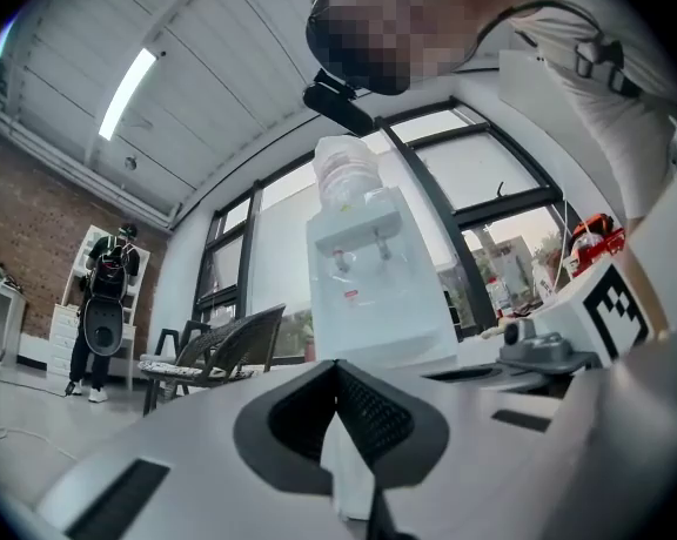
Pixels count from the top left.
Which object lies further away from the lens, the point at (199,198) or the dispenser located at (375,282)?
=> the point at (199,198)
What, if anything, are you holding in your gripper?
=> Nothing
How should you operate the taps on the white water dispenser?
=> Gently, with a cup underneath
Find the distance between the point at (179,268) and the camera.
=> 5.7 feet
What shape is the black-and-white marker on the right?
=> Square
